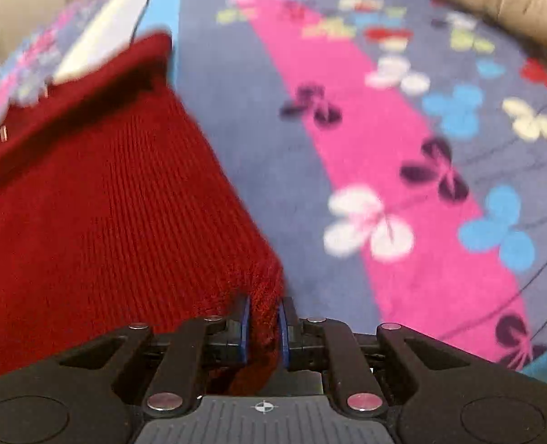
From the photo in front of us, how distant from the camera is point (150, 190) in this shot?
0.259 metres

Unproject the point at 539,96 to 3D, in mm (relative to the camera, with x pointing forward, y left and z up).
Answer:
(271, -297, 139)

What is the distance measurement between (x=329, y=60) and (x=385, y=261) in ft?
0.828

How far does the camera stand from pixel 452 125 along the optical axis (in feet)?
0.868

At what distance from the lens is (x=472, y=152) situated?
24.6 cm

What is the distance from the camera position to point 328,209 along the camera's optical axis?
23.8cm

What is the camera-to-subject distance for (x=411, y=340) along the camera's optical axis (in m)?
0.082

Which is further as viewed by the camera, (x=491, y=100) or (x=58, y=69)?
(x=58, y=69)

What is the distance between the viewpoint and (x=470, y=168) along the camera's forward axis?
23.8cm

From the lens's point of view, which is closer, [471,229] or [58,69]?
[471,229]

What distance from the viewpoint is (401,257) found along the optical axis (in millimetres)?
212

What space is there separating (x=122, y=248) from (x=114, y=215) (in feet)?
0.122

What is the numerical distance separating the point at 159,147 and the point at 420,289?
24.2 centimetres

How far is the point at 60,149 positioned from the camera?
1.104 feet

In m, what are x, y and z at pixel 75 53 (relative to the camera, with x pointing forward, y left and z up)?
(0.621, 0.459, 0.394)

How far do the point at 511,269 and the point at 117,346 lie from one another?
23.6 cm

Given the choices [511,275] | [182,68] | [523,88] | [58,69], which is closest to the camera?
[511,275]

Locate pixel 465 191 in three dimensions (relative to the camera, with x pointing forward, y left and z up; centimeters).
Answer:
(22.8, -14.5, 2.3)

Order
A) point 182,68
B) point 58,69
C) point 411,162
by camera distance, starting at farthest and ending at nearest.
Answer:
point 58,69, point 182,68, point 411,162

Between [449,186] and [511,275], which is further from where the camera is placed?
[449,186]

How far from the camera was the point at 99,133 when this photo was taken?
13.09 inches

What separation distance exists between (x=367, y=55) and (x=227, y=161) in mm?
218

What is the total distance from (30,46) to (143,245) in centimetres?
125.9
